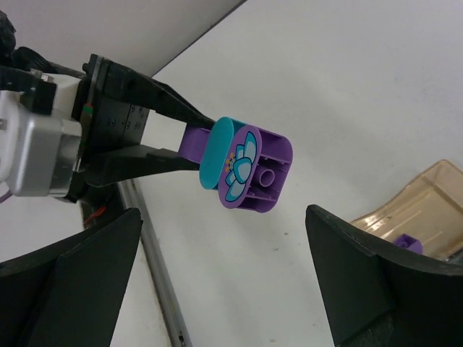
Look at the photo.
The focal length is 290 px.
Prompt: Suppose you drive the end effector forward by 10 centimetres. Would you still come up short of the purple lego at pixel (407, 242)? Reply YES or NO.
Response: NO

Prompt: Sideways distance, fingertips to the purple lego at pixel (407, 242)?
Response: 21.0 centimetres right

